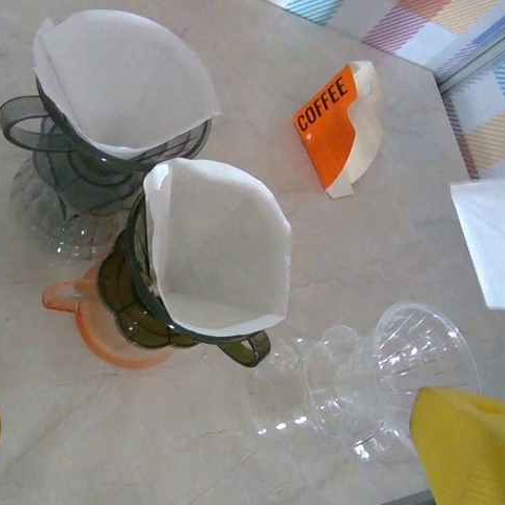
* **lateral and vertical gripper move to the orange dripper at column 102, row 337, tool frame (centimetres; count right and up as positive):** -8, -14
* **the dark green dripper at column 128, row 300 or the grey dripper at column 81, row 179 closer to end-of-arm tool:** dark green dripper
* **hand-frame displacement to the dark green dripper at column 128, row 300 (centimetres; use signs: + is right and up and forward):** -5, -8, 17
